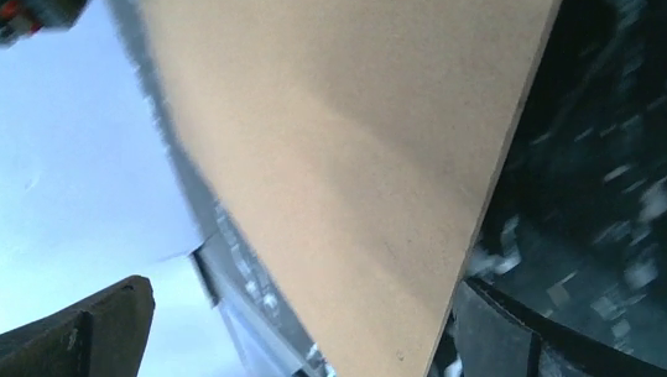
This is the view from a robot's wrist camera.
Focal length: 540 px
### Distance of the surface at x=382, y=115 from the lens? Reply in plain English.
The surface at x=382, y=115 is at a depth of 18.9 cm.

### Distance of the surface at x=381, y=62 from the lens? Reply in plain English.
The surface at x=381, y=62 is at a depth of 17.7 cm.

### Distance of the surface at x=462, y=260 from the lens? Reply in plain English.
The surface at x=462, y=260 is at a depth of 18.7 cm.

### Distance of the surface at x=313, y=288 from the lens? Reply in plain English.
The surface at x=313, y=288 is at a depth of 34.5 cm.

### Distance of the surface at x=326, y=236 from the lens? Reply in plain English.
The surface at x=326, y=236 is at a depth of 28.4 cm.

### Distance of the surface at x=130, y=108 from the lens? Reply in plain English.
The surface at x=130, y=108 is at a depth of 53.0 cm.

